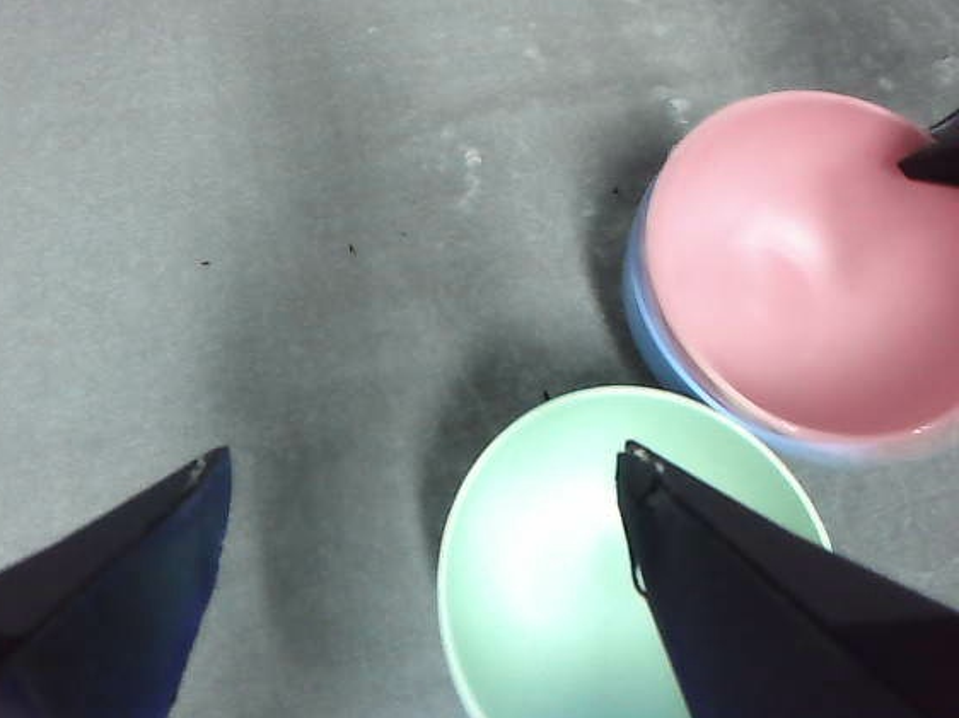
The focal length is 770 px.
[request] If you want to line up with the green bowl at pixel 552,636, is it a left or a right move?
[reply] Pretty sure it's right.
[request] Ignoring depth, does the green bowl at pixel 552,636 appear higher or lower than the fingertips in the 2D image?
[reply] The green bowl at pixel 552,636 is lower in the 2D image.
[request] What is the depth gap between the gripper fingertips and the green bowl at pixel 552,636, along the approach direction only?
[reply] The green bowl at pixel 552,636 is 14.8 cm ahead.
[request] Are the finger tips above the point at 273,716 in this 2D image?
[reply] Yes.
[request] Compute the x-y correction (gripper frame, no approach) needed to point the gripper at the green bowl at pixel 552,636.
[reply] Go 5.4 cm to the right and 17.4 cm down.
